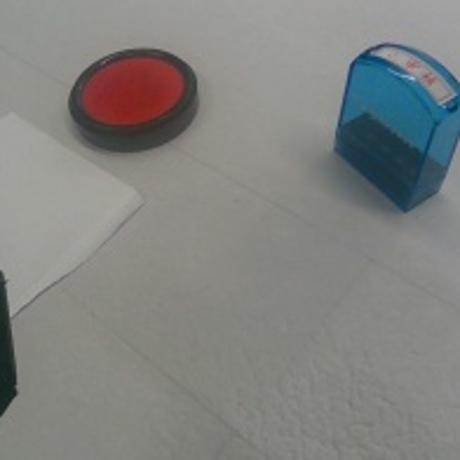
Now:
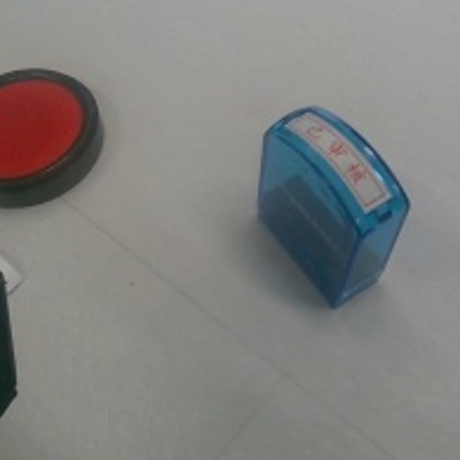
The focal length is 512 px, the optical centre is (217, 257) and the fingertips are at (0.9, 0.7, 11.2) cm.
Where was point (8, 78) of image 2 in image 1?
[121, 55]
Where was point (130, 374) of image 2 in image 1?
[242, 265]
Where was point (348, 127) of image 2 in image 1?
[418, 51]
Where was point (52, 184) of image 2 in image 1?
[163, 130]
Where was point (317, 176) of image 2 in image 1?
[400, 83]
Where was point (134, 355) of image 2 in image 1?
[245, 251]
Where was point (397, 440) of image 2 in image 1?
out of view
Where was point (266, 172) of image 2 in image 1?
[348, 101]
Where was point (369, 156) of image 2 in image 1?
[437, 68]
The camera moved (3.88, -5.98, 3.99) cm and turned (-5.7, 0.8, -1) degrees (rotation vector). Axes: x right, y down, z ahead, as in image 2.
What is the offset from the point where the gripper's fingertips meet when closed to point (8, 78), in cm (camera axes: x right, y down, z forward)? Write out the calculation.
Match in image 1: (121, 55)
Lens distortion: small
Without the rotation = (121, 55) rotated by (5.7, -0.8, 1) degrees = (113, -9)
Parallax in x = 113 - 8 = 105 px
Pixels from centre = 113 - 217 = -104 px
Depth = (focal length * move right - pixels from centre * move ahead) / parallax = (512 * 3.88 - (-104) * 3.99) / 105 = (1986.56 - (-414.96)) / 105 = 2401.52 / 105 = 22.9 cm
Right of the camera = (x - centre x) * depth / focal length = (8 - 217) * 22.9 / 512 = -9.3 cm
Down from the camera = (y - centre y) * depth / focal length = (78 - 257) * 22.9 / 512 = -8.0 cm
From the fingertips = (right, down, depth) - fingertips = (-9.3, -8.0, 22.9) - (0.9, 0.7, 11.2) = (-10.2, -8.7, 11.7) cm
If I closed now, would that point be between the fingertips? no
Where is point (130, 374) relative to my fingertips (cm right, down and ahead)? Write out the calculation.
Match in image 1: (242, 265)
Lens distortion: small
Without the rotation = (242, 265) rotated by (5.7, -0.8, 1) degrees = (235, 214)
Parallax in y = 214 - 374 = -160 px
Pixels from centre = 214 - 257 = -43 px
Depth = (focal length * move down - pixels from centre * move ahead) / parallax = (512 * (-5.98) - (-43) * 3.99) / (-160) = (-3061.76 - (-171.57)) / (-160) = -2890.19 / (-160) = 18.1 cm
Right of the camera = (x - centre x) * depth / focal length = (130 - 217) * 18.1 / 512 = -3.1 cm
Down from the camera = (y - centre y) * depth / focal length = (374 - 257) * 18.1 / 512 = 4.1 cm
From the fingertips = (right, down, depth) - fingertips = (-3.1, 4.1, 18.1) - (0.9, 0.7, 11.2) = (-4.0, 3.4, 6.9) cm
If I closed now, would that point be between the fingertips? no
